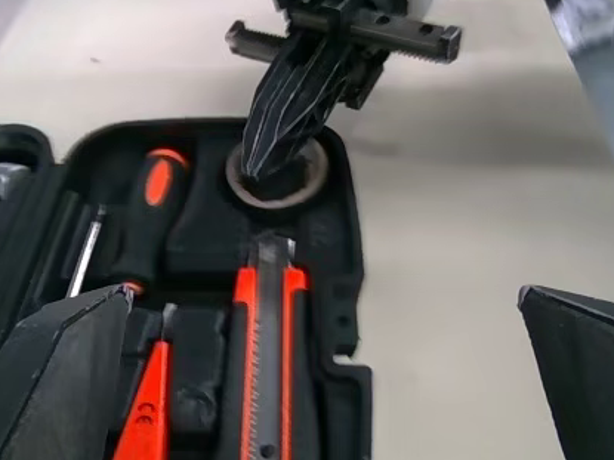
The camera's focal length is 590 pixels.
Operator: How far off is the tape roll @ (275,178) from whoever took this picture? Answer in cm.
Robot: That's 27.2 centimeters.
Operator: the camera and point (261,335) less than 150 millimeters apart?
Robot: no
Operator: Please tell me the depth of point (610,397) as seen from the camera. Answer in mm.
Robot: That's 78 millimeters.
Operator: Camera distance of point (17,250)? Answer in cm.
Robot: 24.6 centimeters or so.
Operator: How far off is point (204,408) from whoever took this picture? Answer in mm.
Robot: 201 millimeters from the camera.
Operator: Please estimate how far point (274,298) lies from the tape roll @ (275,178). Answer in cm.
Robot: Somewhere around 6.5 centimeters.
